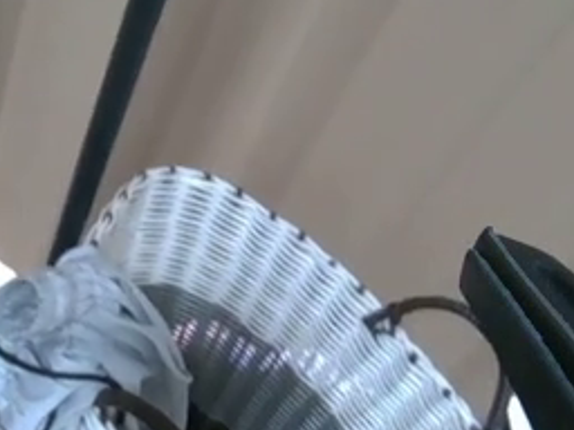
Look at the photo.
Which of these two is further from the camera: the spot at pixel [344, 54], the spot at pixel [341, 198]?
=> The spot at pixel [341, 198], it's more distant.
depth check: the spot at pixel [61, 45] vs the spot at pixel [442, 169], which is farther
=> The spot at pixel [442, 169] is further.
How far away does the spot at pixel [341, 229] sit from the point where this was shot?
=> Close to 1038 millimetres.
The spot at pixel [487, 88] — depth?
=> That's 887 millimetres.
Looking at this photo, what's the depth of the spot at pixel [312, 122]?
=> Approximately 925 millimetres.
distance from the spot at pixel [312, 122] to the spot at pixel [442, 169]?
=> 173 millimetres
